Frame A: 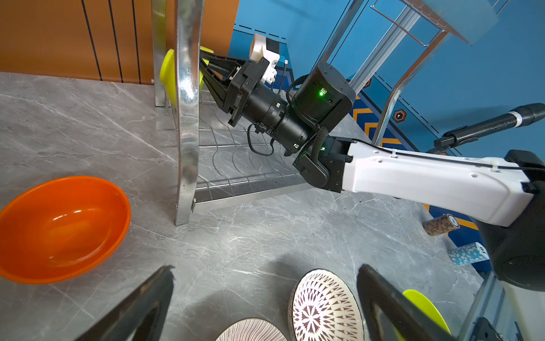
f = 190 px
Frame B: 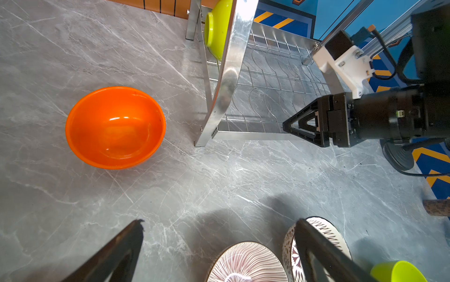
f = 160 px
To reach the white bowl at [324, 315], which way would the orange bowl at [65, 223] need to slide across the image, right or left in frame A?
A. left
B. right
B

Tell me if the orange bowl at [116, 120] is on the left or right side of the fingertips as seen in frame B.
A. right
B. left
B

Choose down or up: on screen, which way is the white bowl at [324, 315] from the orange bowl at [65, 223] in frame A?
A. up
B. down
B

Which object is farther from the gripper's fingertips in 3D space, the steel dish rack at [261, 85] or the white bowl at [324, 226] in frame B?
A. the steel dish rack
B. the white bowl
A

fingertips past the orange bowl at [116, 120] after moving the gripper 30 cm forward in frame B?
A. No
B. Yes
B

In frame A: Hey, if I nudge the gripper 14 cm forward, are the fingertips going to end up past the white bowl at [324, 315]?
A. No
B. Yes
B

